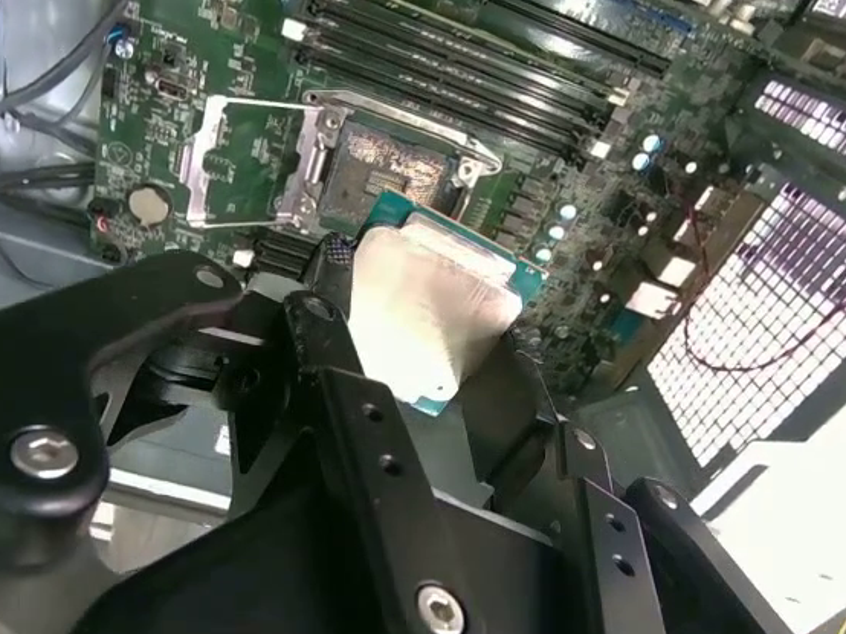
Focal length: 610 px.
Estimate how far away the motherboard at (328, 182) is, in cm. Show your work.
Actual size ≈ 32.2 cm
Opposite edges: (97, 177), (738, 191)
Apparent size = √((738 − 97)² + (191 − 177)²) = 641 px
Distance from the camera = focal length × actual size ÷ apparent size = 610 × 32.2 ÷ 641 = 30.6 cm
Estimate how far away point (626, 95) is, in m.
0.262
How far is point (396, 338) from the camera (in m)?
0.151
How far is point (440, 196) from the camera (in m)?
0.310
